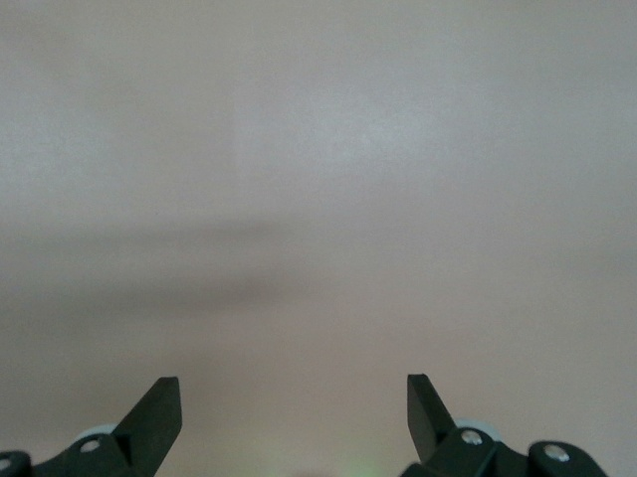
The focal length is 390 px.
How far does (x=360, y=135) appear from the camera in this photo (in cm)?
58.9

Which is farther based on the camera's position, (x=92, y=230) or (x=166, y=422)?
(x=92, y=230)

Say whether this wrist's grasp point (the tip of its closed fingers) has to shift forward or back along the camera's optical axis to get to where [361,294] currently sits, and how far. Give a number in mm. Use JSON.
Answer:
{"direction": "forward", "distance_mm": 466}

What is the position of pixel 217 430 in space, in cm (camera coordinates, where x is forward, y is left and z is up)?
(65.2, 17.6, -32.6)

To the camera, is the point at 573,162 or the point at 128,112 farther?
the point at 573,162

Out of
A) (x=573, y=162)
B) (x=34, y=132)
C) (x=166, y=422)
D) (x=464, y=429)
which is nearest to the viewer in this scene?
(x=464, y=429)

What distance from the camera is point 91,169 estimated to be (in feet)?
1.888

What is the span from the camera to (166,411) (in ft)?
0.452

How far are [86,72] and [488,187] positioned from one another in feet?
2.072

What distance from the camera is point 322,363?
0.644 meters

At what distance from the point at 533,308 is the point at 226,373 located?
1.736 ft

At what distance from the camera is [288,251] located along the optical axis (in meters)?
0.612

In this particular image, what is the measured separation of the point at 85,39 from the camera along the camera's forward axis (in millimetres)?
547

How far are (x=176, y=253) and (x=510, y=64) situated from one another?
0.592 meters

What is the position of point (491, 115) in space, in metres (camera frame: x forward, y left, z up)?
(0.594, -0.264, 0.193)

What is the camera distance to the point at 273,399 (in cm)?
65.0

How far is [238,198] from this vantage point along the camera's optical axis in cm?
59.4

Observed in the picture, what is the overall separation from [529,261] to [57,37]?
31.39 inches

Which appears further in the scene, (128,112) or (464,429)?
(128,112)

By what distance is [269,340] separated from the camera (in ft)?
2.078

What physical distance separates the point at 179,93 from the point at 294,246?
11.23 inches

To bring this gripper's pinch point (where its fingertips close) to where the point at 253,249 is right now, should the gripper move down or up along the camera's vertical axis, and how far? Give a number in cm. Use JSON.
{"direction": "up", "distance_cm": 4.4}

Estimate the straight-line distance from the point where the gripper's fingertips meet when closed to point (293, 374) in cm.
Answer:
51.0

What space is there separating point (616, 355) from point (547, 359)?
0.125 metres

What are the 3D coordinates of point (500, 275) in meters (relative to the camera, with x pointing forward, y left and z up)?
(0.637, -0.298, -0.059)

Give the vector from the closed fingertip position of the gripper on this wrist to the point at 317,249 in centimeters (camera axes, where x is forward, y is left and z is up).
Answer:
(45.0, -0.5, 4.4)

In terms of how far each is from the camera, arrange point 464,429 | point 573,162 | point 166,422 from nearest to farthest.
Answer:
point 464,429, point 166,422, point 573,162
